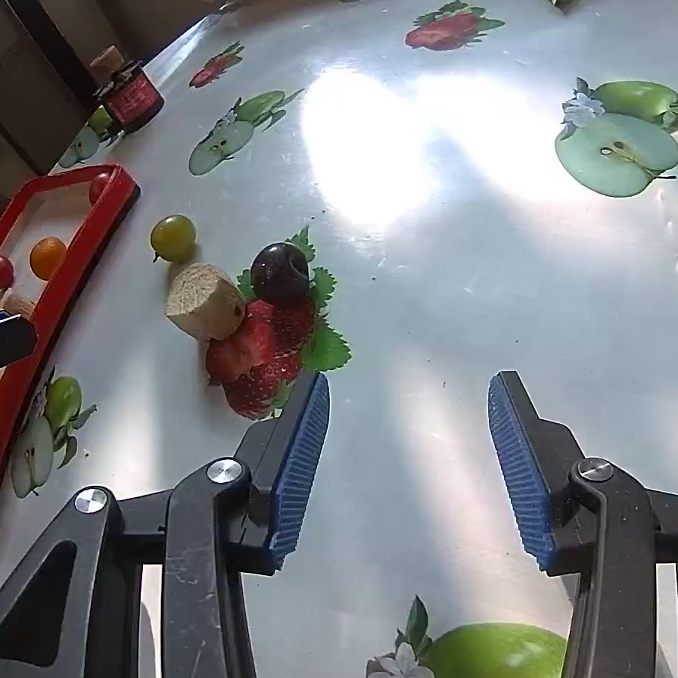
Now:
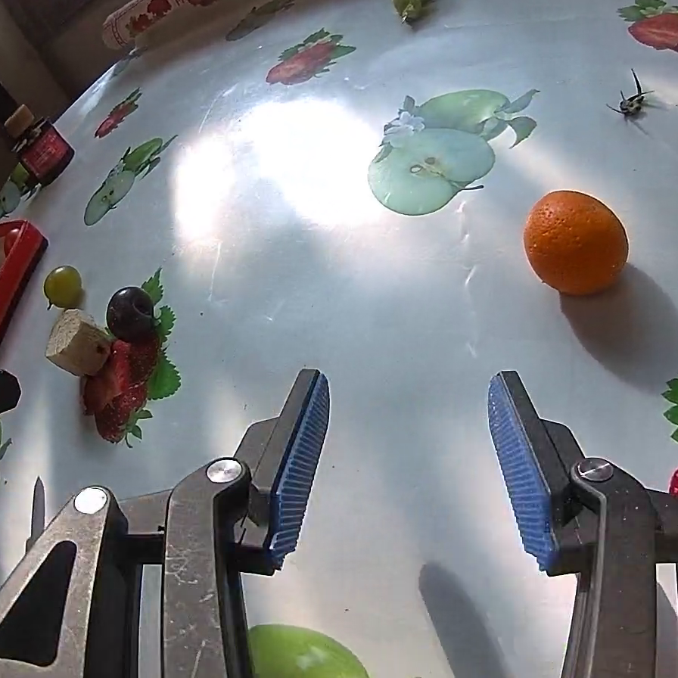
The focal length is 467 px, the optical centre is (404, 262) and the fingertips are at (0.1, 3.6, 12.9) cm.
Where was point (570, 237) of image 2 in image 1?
out of view
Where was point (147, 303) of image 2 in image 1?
[302, 262]
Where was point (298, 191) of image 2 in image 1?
[479, 159]
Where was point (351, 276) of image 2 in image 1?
[558, 252]
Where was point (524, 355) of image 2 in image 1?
out of view
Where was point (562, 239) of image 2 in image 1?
out of view
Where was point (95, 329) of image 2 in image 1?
[234, 288]
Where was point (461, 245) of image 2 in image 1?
[665, 232]
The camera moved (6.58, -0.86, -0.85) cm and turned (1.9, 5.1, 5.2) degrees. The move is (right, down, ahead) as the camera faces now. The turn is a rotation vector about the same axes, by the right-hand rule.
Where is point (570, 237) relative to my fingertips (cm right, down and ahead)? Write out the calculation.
In image 1: out of view, so can't triangulate
Estimated depth ~ 13.7 cm
Right of the camera ~ 5.1 cm
Down from the camera ~ -0.7 cm
From the fingertips = (right, down, depth) - fingertips = (5.1, -0.7, 13.7) - (0.1, 3.6, 12.9) = (5.0, -4.3, 0.8) cm
Between the fingers? no
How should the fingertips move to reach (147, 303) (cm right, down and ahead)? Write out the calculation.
In image 1: (302, 262)
Lens distortion: too large to triangulate
Estimated depth ~ 20.6 cm
Right of the camera ~ -12.8 cm
Down from the camera ~ 2.0 cm
From the fingertips = (right, down, depth) - fingertips = (-12.8, 2.0, 20.6) - (0.1, 3.6, 12.9) = (-12.9, -1.6, 7.7) cm
Between the fingers? no
